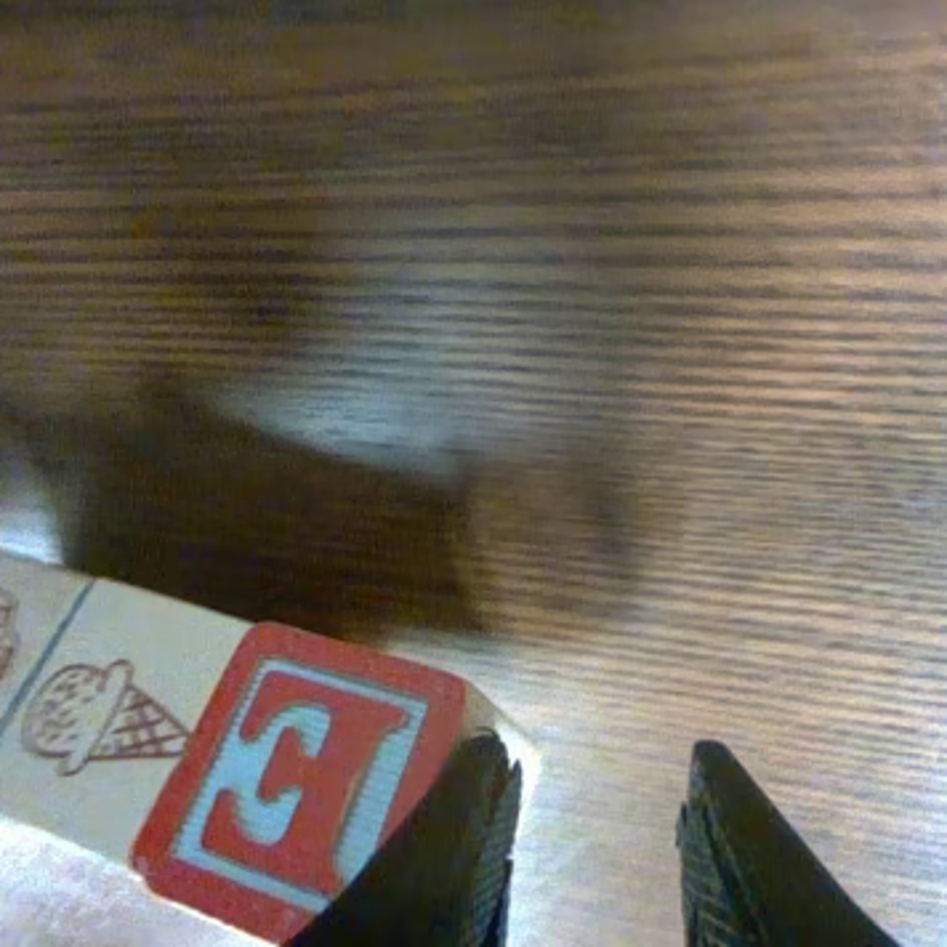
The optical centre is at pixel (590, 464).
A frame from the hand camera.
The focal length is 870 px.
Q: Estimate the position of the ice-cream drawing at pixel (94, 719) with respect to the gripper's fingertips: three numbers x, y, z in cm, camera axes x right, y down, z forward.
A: (-6.0, -0.4, 0.9)
